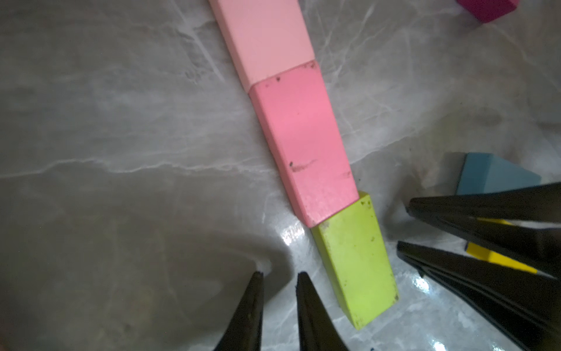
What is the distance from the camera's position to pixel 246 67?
2.84 inches

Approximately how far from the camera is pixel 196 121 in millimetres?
83

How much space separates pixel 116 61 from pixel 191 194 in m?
0.054

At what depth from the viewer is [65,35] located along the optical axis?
6.8 centimetres

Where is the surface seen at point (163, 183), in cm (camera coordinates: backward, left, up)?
(-8.2, 4.8, -0.4)

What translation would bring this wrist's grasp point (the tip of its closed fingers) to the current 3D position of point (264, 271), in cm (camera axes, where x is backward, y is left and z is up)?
(-0.3, 0.7, 0.5)

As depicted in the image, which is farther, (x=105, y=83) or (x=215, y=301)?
(x=215, y=301)

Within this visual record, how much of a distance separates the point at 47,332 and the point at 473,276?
16.9cm

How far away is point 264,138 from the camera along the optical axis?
9.2cm

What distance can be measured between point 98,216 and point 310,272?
9.9 centimetres

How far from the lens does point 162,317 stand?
0.286ft

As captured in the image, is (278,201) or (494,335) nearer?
(278,201)

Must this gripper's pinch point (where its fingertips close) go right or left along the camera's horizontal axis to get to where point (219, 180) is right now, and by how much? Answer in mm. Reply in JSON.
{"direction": "left", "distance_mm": 27}

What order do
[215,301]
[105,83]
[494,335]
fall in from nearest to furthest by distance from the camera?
[105,83] < [215,301] < [494,335]

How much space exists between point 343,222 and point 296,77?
62mm

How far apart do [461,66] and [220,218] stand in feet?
0.540

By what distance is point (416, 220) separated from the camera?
0.408 ft

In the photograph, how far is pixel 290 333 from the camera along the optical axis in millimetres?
107

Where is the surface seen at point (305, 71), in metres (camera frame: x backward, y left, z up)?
(-0.079, -0.011, 0.038)

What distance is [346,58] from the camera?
99 mm

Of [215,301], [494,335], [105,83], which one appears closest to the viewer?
[105,83]

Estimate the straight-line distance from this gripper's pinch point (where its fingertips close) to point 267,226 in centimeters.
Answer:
2.7

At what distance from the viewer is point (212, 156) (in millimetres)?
86

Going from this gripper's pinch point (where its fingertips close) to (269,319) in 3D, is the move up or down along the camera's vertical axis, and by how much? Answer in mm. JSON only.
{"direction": "down", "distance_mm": 21}

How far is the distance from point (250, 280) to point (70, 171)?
0.262ft

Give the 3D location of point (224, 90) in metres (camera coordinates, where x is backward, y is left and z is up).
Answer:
(-0.085, 0.024, 0.033)

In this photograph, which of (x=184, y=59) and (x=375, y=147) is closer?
(x=184, y=59)
